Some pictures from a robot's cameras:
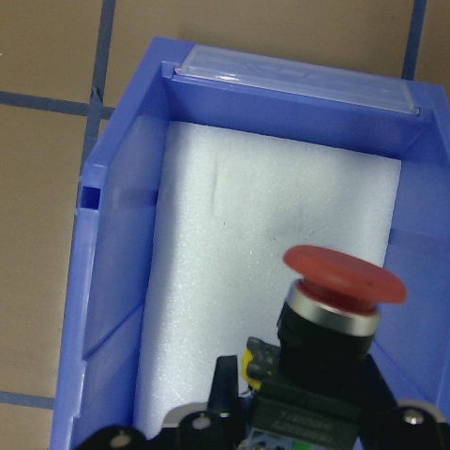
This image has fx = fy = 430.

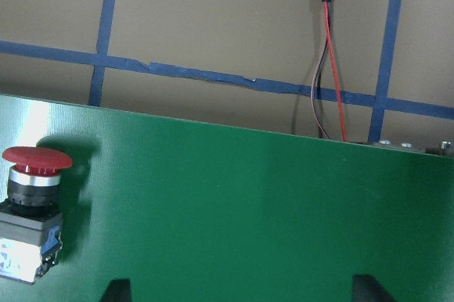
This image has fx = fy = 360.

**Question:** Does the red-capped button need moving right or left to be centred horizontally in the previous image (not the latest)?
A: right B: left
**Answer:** B

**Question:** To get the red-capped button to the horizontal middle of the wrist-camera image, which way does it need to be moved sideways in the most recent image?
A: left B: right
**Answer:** B

